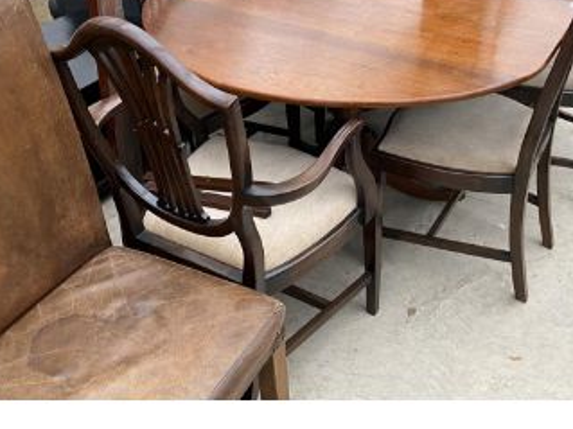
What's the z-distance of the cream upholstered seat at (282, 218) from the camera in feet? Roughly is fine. Approximately 6ft.
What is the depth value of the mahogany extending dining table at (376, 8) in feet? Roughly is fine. Maybe 8ft.
